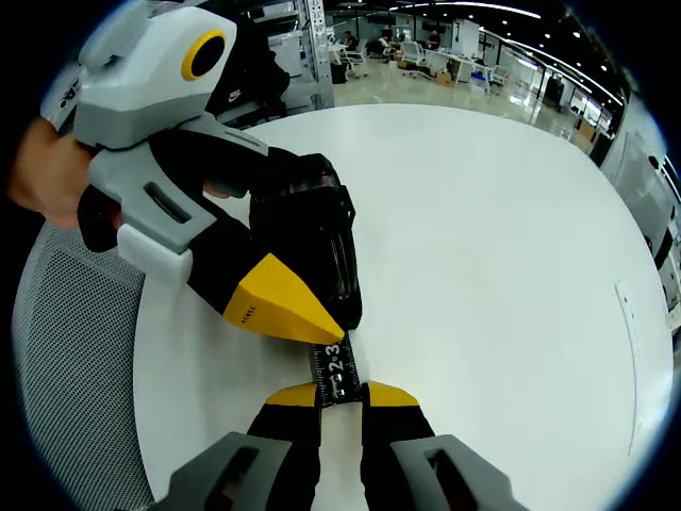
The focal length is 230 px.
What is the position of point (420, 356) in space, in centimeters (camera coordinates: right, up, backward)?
(5.0, -5.4, -13.1)

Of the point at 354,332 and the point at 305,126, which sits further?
the point at 305,126

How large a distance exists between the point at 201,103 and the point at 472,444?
0.963 feet

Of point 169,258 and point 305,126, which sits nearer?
point 169,258

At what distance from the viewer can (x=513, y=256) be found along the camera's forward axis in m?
0.16

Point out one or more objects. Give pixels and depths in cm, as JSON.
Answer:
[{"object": "tape measure", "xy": [315, 229], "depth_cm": 10.4}]

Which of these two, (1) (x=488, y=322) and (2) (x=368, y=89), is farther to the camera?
(2) (x=368, y=89)

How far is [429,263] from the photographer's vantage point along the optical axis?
0.529ft

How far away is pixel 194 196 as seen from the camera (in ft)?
0.28

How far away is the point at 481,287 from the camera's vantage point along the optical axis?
0.15m

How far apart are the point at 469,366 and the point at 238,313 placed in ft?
0.46

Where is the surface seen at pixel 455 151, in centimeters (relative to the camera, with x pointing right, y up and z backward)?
(14.7, 15.5, -23.7)

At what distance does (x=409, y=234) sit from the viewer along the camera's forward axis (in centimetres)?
17.5

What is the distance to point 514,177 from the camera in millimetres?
209

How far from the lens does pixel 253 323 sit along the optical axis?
0.09m

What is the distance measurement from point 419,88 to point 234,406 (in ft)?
12.57

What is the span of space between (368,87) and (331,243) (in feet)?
11.54

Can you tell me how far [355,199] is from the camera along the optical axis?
0.20 meters
